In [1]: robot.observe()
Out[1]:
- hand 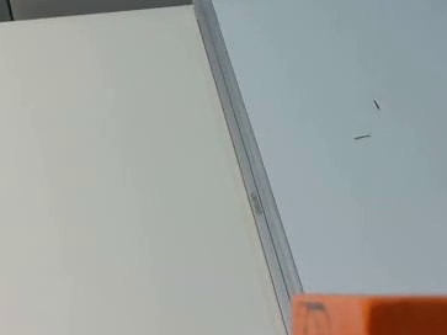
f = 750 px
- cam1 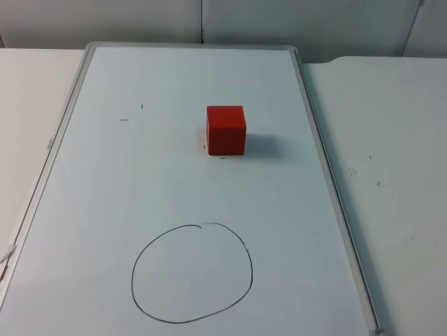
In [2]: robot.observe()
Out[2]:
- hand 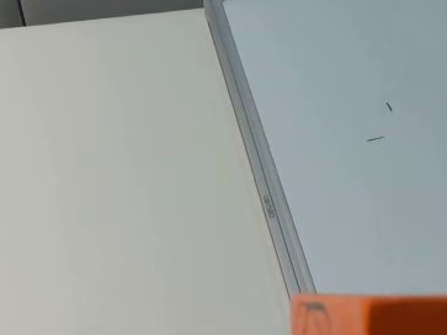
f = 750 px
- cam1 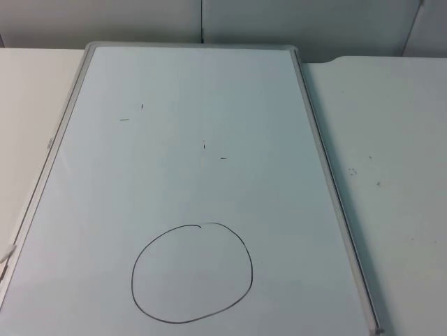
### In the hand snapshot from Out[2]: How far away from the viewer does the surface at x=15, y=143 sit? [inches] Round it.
24

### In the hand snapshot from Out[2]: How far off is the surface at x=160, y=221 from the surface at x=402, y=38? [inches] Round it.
12

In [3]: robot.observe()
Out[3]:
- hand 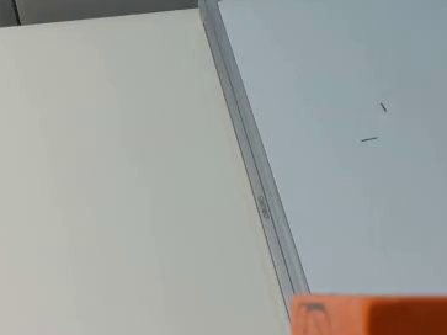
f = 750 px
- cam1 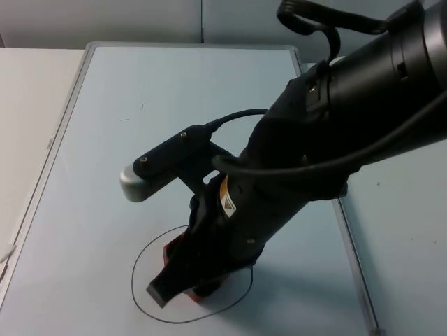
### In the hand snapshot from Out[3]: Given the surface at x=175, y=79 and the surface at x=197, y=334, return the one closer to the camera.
surface at x=197, y=334

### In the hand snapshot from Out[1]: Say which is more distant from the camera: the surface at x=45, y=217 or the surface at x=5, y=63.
surface at x=5, y=63

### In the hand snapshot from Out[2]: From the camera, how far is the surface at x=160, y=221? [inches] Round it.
22

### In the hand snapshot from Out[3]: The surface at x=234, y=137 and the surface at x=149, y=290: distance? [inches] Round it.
7

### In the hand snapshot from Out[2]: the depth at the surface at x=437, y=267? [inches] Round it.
20

